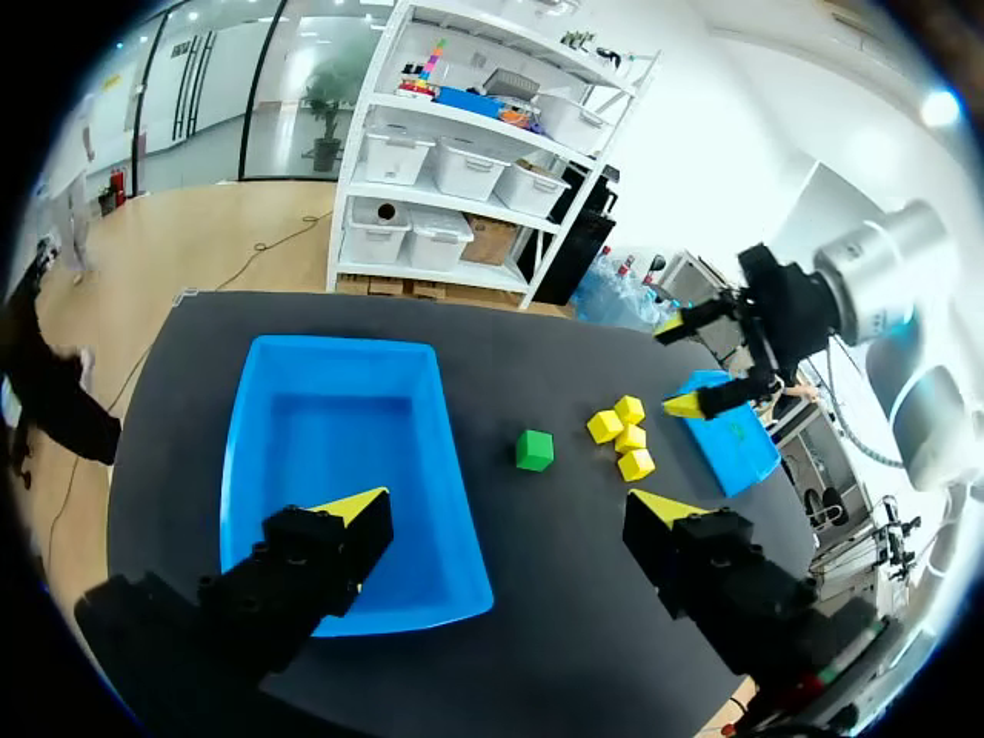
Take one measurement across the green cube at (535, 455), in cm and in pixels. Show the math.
Actual span ≈ 4.2 cm
Edge pixels: (535, 431), (535, 471)
Span in the image = 471 − 431 = 40 px
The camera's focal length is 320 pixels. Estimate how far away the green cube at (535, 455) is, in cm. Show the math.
Depth = focal length × actual span ÷ span in the image = 320 × 4.2 ÷ 40 = 33.6 cm
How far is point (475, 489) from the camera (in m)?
0.29
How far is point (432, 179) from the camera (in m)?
1.33
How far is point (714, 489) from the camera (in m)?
0.43
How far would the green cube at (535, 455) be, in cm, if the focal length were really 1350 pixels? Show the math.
Depth = focal length × actual span ÷ span in the image = 1350 × 4.2 ÷ 40 = 141.8 cm
